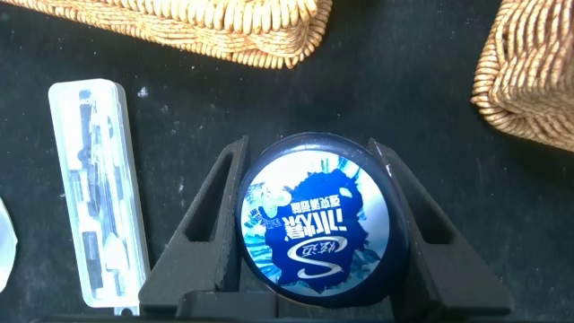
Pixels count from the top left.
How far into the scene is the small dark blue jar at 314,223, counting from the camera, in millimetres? Depth: 87 millimetres.
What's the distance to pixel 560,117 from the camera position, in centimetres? I'd say 11.3 centimetres.
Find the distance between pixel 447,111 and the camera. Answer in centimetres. 14.6 centimetres or so.
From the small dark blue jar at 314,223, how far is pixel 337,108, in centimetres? I get 8.1 centimetres.
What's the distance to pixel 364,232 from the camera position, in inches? Somewhere near 3.4 inches.
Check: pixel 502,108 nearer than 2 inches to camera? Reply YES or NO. NO.
